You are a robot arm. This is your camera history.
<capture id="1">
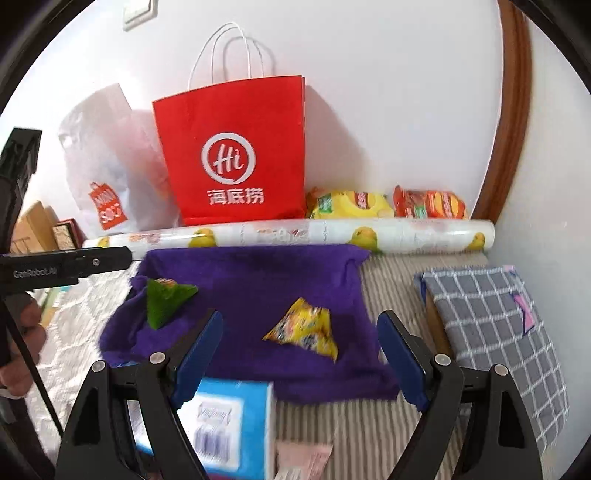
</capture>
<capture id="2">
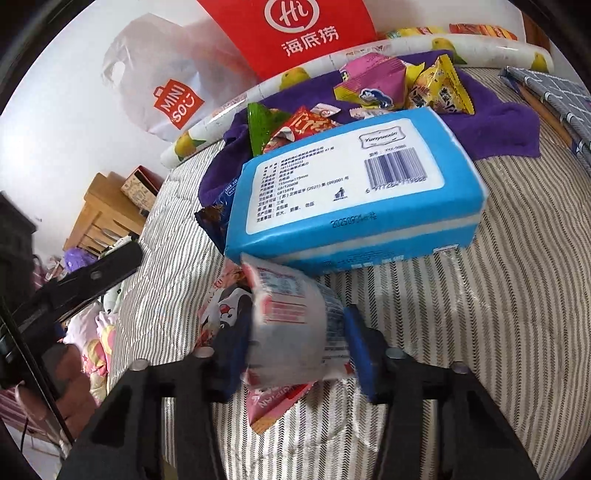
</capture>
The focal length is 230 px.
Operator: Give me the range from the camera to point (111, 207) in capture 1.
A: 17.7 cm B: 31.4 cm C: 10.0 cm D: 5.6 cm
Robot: B
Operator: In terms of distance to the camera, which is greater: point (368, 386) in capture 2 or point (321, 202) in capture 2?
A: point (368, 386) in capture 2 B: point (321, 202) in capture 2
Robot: B
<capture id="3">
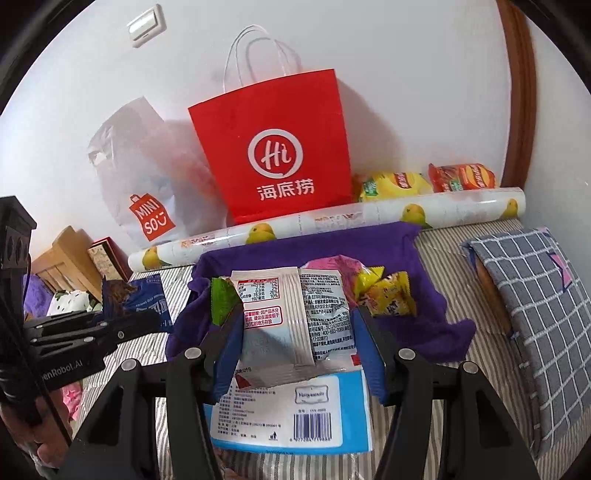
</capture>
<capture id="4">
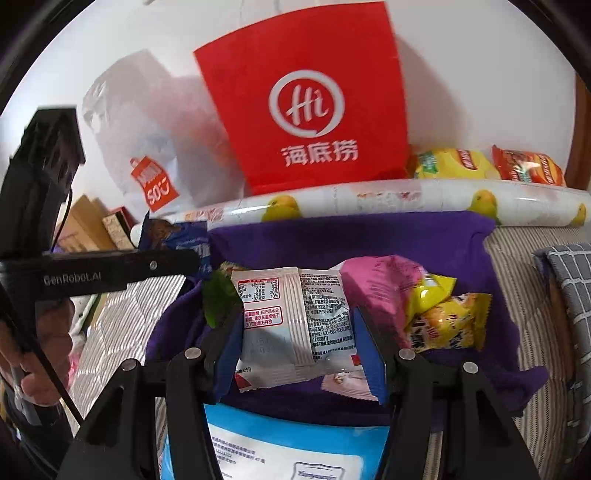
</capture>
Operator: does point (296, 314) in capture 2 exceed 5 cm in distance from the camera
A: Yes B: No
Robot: A
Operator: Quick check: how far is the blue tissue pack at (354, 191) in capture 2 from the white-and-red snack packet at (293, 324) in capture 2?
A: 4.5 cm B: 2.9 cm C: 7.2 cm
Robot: C
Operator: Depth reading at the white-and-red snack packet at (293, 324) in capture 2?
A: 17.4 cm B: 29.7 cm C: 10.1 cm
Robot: C
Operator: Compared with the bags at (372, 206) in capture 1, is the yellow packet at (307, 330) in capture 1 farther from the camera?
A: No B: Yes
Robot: A
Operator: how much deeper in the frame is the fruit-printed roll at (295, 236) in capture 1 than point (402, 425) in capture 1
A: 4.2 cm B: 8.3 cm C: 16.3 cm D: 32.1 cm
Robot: C
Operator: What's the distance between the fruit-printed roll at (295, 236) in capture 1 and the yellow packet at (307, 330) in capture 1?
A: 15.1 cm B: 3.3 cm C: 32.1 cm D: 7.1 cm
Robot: A
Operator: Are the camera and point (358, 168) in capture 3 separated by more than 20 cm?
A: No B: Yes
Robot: B
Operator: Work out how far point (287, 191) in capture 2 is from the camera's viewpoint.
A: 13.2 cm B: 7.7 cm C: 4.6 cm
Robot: A
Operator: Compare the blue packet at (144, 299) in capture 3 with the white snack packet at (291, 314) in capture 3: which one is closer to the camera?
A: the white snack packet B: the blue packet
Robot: A
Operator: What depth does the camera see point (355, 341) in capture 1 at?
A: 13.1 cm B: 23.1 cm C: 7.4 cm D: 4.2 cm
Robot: B
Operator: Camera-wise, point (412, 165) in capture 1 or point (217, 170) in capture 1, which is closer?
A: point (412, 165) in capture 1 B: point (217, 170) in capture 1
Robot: B
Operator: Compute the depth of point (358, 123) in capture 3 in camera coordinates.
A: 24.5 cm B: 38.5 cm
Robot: B
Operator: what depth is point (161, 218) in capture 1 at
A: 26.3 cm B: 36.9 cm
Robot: B
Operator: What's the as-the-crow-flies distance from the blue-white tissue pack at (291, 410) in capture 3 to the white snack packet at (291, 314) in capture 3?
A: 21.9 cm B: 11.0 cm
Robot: B
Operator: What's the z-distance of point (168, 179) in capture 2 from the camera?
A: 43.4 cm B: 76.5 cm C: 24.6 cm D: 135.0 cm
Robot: A
